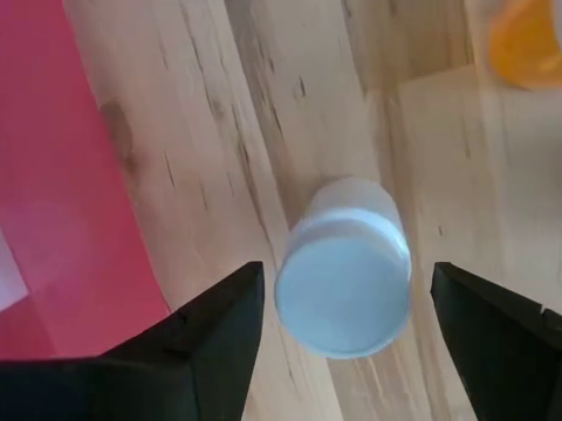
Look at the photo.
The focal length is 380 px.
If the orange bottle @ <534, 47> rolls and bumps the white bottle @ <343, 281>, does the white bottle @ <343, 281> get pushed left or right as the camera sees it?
left
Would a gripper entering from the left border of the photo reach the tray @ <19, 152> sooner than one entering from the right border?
yes
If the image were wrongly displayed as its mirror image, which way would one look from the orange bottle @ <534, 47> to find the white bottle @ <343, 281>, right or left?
right
